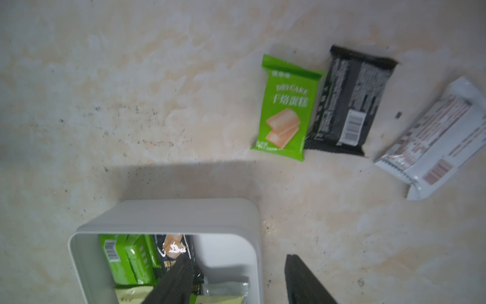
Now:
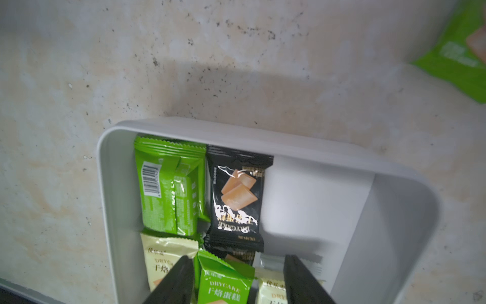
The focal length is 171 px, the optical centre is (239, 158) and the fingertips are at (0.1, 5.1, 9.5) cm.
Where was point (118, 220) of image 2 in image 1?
[93, 285]
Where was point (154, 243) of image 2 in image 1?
[124, 294]
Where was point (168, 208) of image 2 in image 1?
[127, 267]
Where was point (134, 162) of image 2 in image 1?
[98, 242]
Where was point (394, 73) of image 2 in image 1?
[247, 153]
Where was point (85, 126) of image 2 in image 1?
[68, 217]
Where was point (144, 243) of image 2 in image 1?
[117, 295]
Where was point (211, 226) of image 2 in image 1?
[163, 272]
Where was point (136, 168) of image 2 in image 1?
[100, 246]
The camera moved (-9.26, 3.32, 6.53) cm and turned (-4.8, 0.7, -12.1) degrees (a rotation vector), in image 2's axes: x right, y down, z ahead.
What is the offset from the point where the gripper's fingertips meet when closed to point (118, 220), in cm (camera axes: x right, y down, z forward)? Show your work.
Same point in image 1: (93, 285)
Lens distortion: small
Without the rotation = (93, 285) rotated by (4.8, -0.7, 12.1) degrees = (75, 234)
Parallax in x = 75 - 118 = -43 px
Pixels from centre = 75 - 239 = -164 px
Depth = (focal length · move right - pixels from centre · move ahead) / parallax = (171 · (-9.26) - (-164) · 6.53) / (-43) = (-1583.46 - (-1070.92)) / (-43) = -512.54 / (-43) = 11.9 cm
Right of the camera ≈ -8.5 cm
Down from the camera ≈ 4.0 cm
From the fingertips = (right, down, depth) - fingertips = (-8.5, 4.0, 11.9) - (0.1, 5.1, 9.5) = (-8.6, -1.1, 2.4) cm
Would closing now pinch that exact spot? no
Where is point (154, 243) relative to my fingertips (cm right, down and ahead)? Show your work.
Same point in image 1: (124, 294)
Lens distortion: small
Without the rotation = (124, 294) rotated by (4.8, -0.7, 12.1) degrees = (104, 248)
Parallax in x = 104 - 154 = -50 px
Pixels from centre = 104 - 239 = -135 px
Depth = (focal length · move right - pixels from centre · move ahead) / parallax = (171 · (-9.26) - (-135) · 6.53) / (-50) = (-1583.46 - (-881.55)) / (-50) = -701.91 / (-50) = 14.0 cm
Right of the camera ≈ -7.0 cm
Down from the camera ≈ 6.5 cm
From the fingertips = (right, down, depth) - fingertips = (-7.0, 6.5, 14.0) - (0.1, 5.1, 9.5) = (-7.1, 1.4, 4.5) cm
Would closing now pinch that exact spot? no
